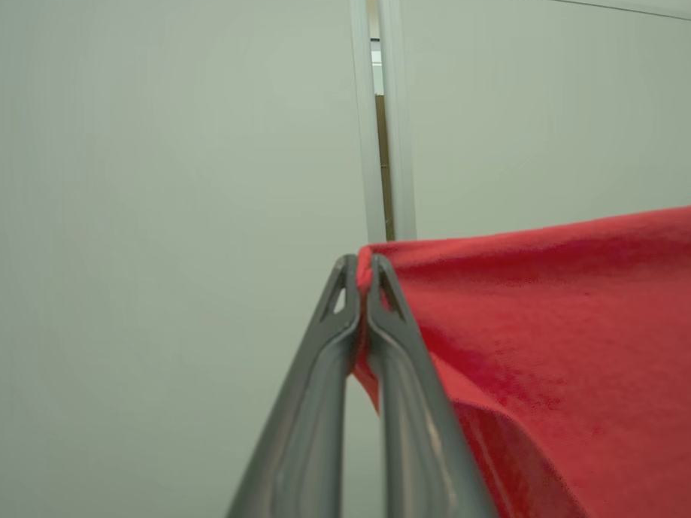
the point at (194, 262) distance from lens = 62.3 cm
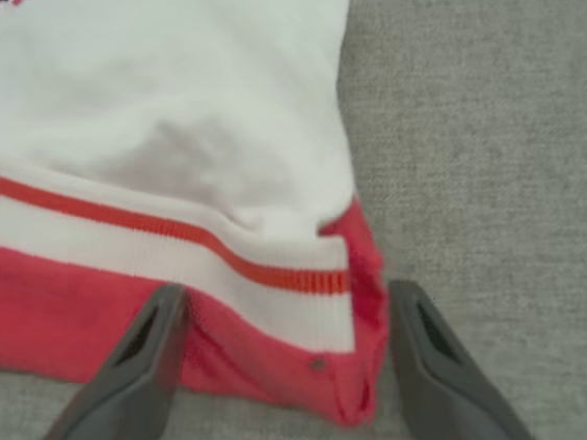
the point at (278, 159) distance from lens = 9.4 cm
